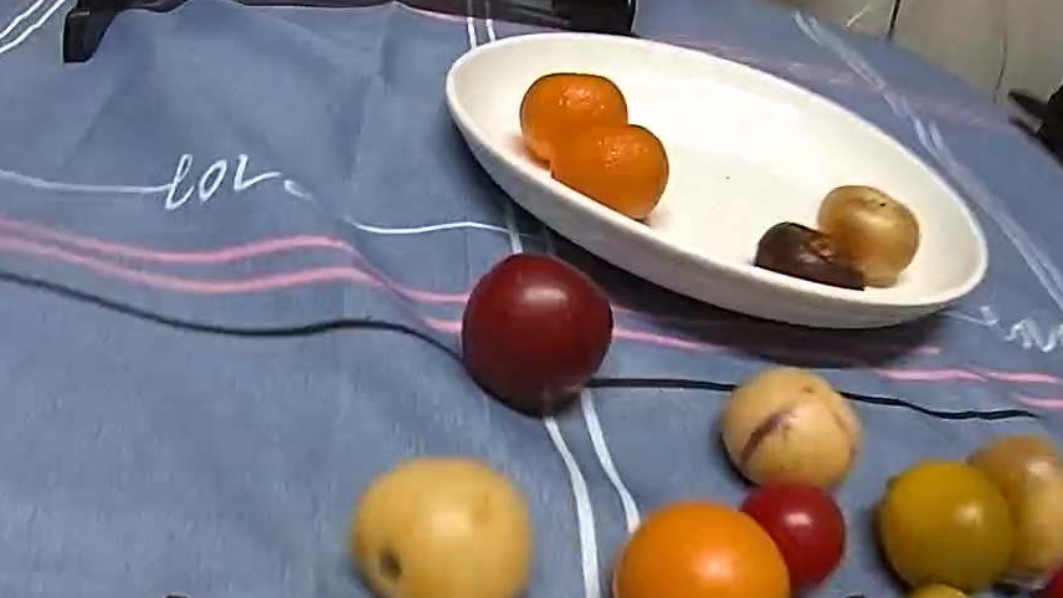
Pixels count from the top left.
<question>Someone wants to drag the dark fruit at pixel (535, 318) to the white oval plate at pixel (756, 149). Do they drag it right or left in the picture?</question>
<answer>right</answer>
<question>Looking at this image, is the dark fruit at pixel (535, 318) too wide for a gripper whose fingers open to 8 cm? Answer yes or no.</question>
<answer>no</answer>
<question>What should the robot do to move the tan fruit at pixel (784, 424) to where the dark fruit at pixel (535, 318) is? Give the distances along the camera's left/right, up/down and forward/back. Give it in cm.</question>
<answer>left by 7 cm, up by 3 cm, forward by 0 cm</answer>
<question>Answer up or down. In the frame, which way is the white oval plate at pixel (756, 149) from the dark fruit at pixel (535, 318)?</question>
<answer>up</answer>
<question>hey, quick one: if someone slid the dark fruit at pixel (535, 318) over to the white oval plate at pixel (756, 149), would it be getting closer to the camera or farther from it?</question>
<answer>farther</answer>
